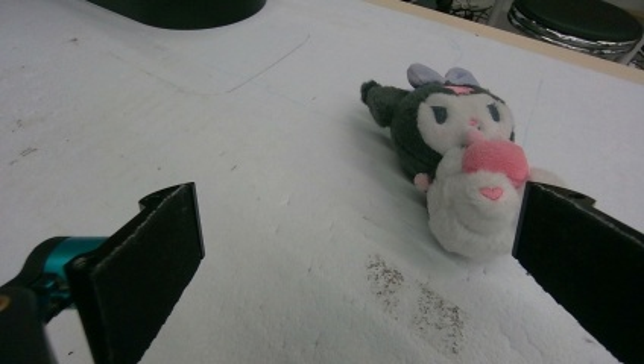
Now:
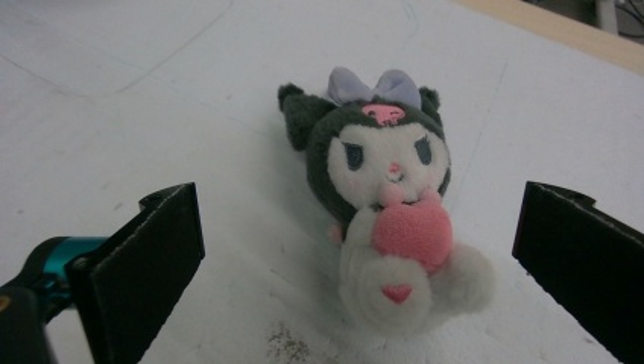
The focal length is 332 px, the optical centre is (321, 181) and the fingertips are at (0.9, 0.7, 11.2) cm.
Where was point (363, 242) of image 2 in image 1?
[454, 170]
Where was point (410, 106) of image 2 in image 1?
[477, 86]
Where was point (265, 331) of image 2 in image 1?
[363, 261]
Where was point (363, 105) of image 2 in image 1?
[440, 84]
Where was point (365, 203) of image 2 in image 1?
[451, 146]
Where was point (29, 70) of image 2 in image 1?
[159, 77]
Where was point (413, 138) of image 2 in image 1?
[485, 102]
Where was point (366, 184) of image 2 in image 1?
[451, 133]
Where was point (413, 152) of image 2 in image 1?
[487, 111]
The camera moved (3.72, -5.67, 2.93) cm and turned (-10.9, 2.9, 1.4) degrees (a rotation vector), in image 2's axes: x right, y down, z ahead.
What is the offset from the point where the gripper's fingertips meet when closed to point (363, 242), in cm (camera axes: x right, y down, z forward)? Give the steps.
In image 1: (454, 170)
Lens distortion: small
Without the rotation = (454, 170) rotated by (10.9, -2.9, -1.4) degrees = (437, 103)
Parallax in y = 103 - 242 = -139 px
Pixels from centre = 103 - 181 = -78 px
Depth = (focal length × move down - pixels from centre × move ahead) / parallax = (332 × (-5.67) - (-78) × 2.93) / (-139) = (-1882.44 - (-228.54)) / (-139) = -1653.9 / (-139) = 11.9 cm
Right of the camera = (x - centre x) × depth / focal length = (363 - 321) × 11.9 / 332 = 1.5 cm
Down from the camera = (y - centre y) × depth / focal length = (242 - 181) × 11.9 / 332 = 2.2 cm
Offset = (right, down, depth) - fingertips = (1.5, 2.2, 11.9) - (0.9, 0.7, 11.2) = (0.6, 1.5, 0.7) cm
If I closed now, would that point be between the fingertips? maybe
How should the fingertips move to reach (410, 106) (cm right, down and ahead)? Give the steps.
In image 1: (477, 86)
Lens distortion: small
Without the rotation = (477, 86) rotated by (10.9, -2.9, -1.4) degrees = (465, 12)
Parallax in y = 12 - 106 = -94 px
Pixels from centre = 12 - 181 = -169 px
Depth = (focal length × move down - pixels from centre × move ahead) / parallax = (332 × (-5.67) - (-169) × 2.93) / (-94) = (-1882.44 - (-495.17)) / (-94) = -1387.27 / (-94) = 14.8 cm
Right of the camera = (x - centre x) × depth / focal length = (410 - 321) × 14.8 / 332 = 4.0 cm
Down from the camera = (y - centre y) × depth / focal length = (106 - 181) × 14.8 / 332 = -3.3 cm
Offset = (right, down, depth) - fingertips = (4.0, -3.3, 14.8) - (0.9, 0.7, 11.2) = (3.1, -4.0, 3.6) cm
If I closed now, would that point be between the fingertips? no
